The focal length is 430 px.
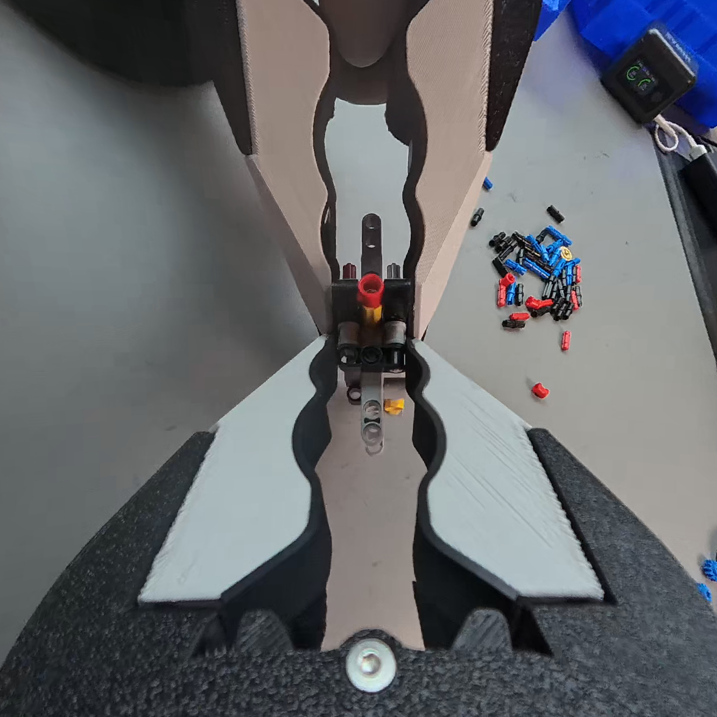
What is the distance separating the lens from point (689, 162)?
0.499m

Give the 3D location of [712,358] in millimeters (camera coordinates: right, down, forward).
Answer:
(328, 0, 389)

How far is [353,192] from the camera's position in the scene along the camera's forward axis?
0.270 meters

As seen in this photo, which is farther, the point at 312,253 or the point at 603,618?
the point at 312,253

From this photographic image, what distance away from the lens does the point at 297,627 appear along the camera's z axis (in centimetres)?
16.8

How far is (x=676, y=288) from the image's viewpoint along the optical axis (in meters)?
0.405

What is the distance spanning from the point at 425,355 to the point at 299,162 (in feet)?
0.226

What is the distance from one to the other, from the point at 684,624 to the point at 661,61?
582 mm

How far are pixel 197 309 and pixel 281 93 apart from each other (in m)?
0.103

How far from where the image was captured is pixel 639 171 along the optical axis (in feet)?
1.504

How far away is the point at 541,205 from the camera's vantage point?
353 mm

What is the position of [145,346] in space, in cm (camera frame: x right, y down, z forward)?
(-8.9, -0.5, 18.6)

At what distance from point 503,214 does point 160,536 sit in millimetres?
322

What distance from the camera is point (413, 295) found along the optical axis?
0.472ft

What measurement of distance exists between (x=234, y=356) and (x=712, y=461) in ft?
1.228

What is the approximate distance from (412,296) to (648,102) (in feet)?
1.689

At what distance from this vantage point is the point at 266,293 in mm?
219

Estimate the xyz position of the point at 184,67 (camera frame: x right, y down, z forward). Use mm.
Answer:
(-89, -149, 237)

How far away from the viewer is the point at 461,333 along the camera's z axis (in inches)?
10.47

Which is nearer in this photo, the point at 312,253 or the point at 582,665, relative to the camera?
the point at 582,665
